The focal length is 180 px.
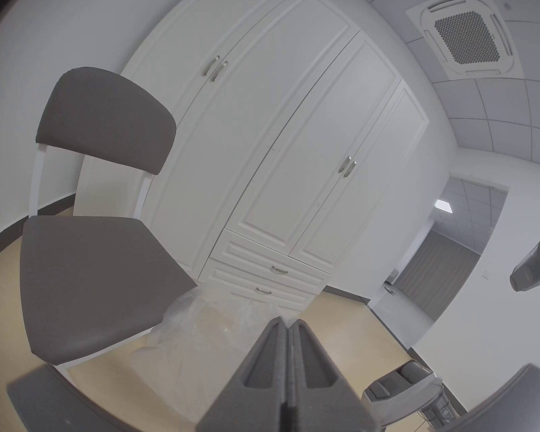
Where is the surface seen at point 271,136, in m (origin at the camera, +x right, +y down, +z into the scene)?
(0.003, -0.359, 0.766)

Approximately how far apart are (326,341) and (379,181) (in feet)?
3.92

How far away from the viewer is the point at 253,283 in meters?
1.00

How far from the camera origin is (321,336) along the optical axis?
1.10m

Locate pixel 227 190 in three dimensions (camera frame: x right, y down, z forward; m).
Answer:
(-0.199, -0.117, 0.807)

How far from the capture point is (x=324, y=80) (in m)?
0.71

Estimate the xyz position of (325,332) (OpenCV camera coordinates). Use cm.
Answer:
(42.7, 92.1, 116.7)

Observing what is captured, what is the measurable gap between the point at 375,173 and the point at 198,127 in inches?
38.41

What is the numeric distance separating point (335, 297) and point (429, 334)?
4.121 ft

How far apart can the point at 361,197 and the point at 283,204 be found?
489 millimetres

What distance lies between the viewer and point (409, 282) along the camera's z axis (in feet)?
14.76

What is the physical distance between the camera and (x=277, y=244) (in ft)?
3.13

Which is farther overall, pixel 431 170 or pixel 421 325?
pixel 421 325

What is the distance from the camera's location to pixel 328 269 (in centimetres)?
109.4

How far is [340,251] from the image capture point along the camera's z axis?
1069mm

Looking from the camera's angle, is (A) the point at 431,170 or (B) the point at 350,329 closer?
(B) the point at 350,329

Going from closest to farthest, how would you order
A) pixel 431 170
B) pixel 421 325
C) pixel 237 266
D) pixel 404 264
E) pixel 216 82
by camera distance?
pixel 216 82 < pixel 237 266 < pixel 431 170 < pixel 421 325 < pixel 404 264

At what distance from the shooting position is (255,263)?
3.131ft

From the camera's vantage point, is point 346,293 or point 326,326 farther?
point 346,293

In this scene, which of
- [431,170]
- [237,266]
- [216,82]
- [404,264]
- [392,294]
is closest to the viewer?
[216,82]

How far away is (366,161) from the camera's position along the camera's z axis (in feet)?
2.95

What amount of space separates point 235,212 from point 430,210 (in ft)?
8.71

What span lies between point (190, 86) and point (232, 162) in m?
0.39
